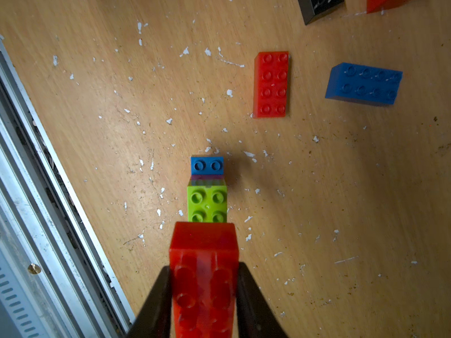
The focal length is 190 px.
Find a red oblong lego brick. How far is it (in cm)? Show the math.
Pixel: (270, 62)
Endpoints: (254, 84), (287, 85)
Size in pixels = √((287 − 254)² + (85 − 84)²) = 33 px
Physical size ≈ 3.4 cm
Distance = focal length × physical size ÷ size in pixels = 190 × 3.4 ÷ 33 = 19.6 cm
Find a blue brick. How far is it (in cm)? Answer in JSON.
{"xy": [363, 84], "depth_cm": 19.9}
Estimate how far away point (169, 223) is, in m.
0.26
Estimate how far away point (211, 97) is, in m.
0.23
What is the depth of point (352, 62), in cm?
21.4
